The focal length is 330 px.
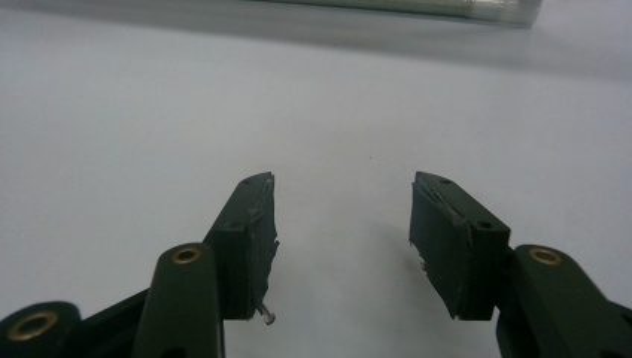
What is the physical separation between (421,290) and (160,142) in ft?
0.47

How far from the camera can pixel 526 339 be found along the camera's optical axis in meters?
0.06

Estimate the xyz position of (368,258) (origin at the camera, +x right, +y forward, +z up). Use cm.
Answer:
(2.0, 11.9, -2.9)

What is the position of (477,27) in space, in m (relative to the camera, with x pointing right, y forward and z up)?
(0.093, 0.185, 0.087)

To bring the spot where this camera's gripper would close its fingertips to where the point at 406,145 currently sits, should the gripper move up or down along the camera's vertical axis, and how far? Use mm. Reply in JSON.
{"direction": "up", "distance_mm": 21}

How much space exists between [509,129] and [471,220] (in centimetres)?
9.5

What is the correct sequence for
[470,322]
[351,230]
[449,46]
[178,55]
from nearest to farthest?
[470,322]
[351,230]
[449,46]
[178,55]

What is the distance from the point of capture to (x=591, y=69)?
15.7 centimetres

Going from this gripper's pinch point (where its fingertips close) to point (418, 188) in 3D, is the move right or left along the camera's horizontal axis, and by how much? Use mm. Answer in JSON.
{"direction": "right", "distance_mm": 20}

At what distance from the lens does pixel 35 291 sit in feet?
0.42

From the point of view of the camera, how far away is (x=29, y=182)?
0.16 m

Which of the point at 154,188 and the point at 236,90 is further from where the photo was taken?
the point at 236,90

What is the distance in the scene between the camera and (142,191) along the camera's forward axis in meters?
0.15

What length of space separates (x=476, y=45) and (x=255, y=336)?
18.0 centimetres

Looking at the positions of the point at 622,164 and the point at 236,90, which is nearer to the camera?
the point at 622,164

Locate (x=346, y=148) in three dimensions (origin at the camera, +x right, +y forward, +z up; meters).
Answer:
(0.014, 0.149, 0.014)

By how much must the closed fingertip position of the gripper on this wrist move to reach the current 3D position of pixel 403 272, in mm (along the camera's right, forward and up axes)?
(22, 3, -27)

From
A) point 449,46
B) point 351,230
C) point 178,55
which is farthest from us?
point 178,55

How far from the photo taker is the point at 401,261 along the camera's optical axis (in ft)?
0.38

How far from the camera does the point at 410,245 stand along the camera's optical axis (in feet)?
0.39

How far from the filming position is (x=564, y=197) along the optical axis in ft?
0.40

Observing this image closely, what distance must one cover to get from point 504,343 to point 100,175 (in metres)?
0.18

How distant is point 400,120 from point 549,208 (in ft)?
0.23

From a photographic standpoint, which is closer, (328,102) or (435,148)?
(435,148)

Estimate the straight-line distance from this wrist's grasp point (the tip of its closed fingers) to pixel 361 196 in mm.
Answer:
24

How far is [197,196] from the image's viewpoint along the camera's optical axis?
0.477ft
